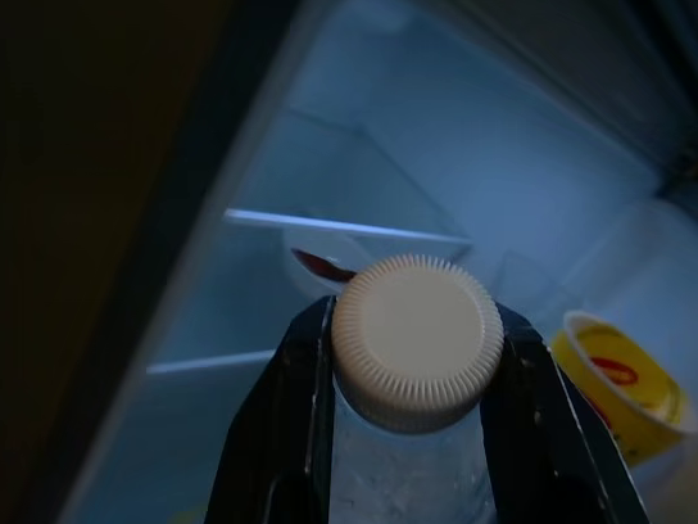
Prompt: camera to pixel [348, 373] distance pls
In centimeters, please. A rough figure will do. Leave out the unit.
Response: 8

Prompt: camera to pixel [376, 290] distance pls
In centimeters, please. A rough figure will do. Leave out the unit.
Response: 9

Prompt: camera to pixel [472, 221] distance pls
In centimeters, please. A rough figure will do. Leave out the unit.
Response: 55

